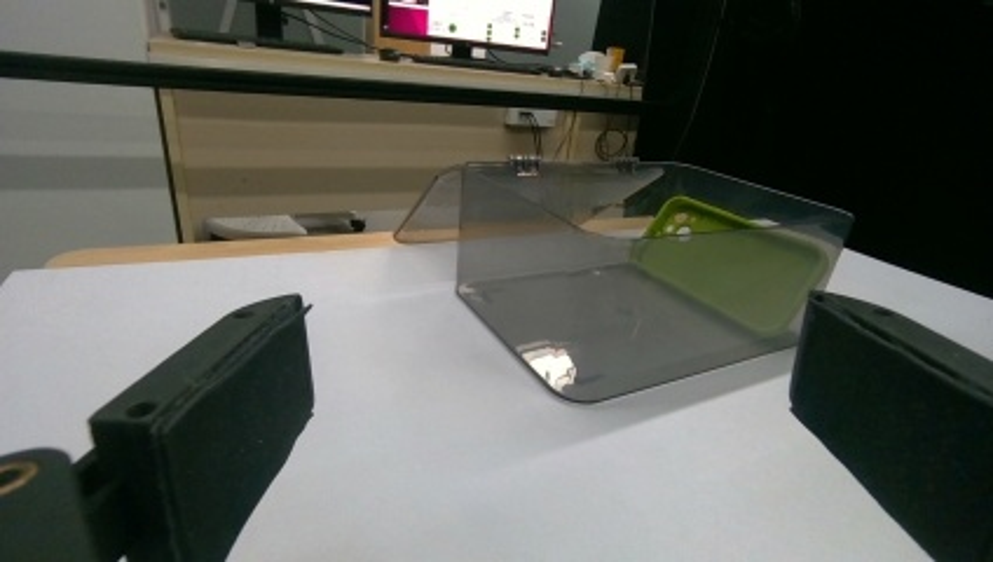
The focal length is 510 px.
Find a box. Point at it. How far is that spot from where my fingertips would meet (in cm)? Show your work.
Where the fingertips would meet: pixel (543, 310), depth ≈ 11.2 cm
Box: pixel (642, 265), depth ≈ 25.1 cm
Forward = object depth − fingertip depth = 25.1 − 11.2 = 13.9 cm
Right of the fingertips ≈ 6.3 cm
Down from the fingertips ≈ -1.4 cm
Straight-line distance = √(forward² + right² + down²) = √(13.9² + 6.3² + (-1.4)²) = 15.3 cm
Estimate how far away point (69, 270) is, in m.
0.36
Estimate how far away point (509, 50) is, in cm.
179.4
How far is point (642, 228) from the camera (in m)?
0.48
